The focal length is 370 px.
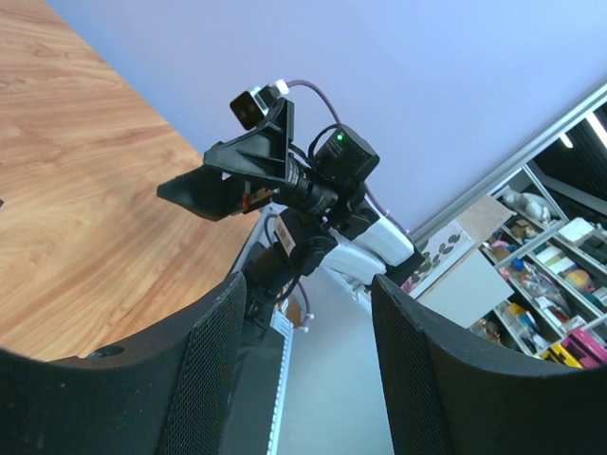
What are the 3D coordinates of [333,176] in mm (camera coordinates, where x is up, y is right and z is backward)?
(65, 28, -450)

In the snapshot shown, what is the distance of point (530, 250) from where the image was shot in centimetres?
372.7

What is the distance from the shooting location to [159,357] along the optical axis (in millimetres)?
65

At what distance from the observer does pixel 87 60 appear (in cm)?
63.6

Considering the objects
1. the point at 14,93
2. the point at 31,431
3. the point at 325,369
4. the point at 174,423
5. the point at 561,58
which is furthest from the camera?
the point at 561,58

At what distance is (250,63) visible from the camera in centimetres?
73.9

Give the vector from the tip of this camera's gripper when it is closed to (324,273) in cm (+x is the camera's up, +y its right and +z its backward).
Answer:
(-7.6, 3.4, -67.6)

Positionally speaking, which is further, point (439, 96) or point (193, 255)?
point (439, 96)

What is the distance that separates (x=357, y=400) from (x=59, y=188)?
0.495 m

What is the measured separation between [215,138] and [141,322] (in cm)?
52.3

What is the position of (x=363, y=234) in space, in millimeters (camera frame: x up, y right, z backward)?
(-6, 78, -537)

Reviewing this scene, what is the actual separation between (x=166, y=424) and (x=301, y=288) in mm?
607

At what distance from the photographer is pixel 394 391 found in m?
0.107

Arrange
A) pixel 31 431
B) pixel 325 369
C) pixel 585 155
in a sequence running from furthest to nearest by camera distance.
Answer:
pixel 585 155 > pixel 325 369 > pixel 31 431

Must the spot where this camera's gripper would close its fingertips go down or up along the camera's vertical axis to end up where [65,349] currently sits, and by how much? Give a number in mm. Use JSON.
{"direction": "down", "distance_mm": 75}

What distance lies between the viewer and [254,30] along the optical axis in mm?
714

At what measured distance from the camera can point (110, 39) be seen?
0.727 metres

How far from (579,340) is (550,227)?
1.103 metres

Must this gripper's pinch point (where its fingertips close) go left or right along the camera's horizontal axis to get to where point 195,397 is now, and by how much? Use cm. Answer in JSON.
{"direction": "left", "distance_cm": 2.5}

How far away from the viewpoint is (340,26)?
701 millimetres

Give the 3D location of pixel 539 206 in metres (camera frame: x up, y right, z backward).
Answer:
(0.238, 2.273, -3.634)

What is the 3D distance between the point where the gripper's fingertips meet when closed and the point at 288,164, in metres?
0.243

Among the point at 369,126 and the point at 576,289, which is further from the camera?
the point at 576,289

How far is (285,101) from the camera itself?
386mm

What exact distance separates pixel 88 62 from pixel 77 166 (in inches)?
12.22

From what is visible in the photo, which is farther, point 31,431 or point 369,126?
point 369,126

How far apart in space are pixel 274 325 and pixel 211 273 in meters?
0.119
